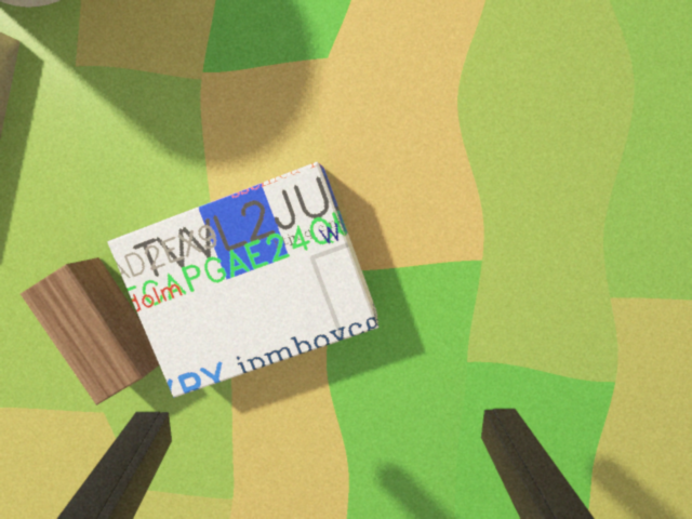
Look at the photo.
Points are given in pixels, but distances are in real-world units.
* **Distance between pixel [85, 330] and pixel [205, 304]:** 0.049 meters
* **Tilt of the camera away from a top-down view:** 8 degrees
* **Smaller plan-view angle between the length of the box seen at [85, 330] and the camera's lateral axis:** 59 degrees
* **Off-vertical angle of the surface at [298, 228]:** 90 degrees
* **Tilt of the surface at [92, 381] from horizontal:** 0 degrees
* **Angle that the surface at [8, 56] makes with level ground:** 90 degrees
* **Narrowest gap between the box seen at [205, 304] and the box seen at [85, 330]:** 0.010 meters
